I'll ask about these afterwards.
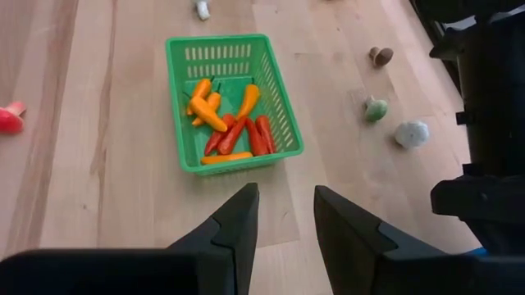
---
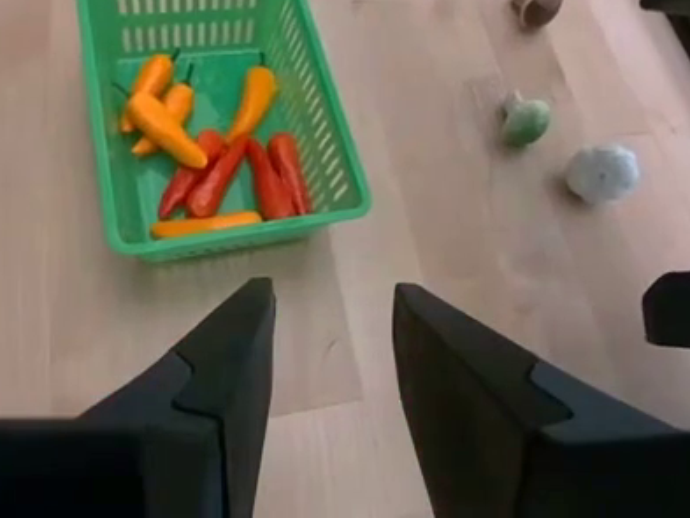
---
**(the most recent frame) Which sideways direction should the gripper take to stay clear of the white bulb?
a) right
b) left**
b)

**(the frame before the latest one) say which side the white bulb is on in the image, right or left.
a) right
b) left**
a)

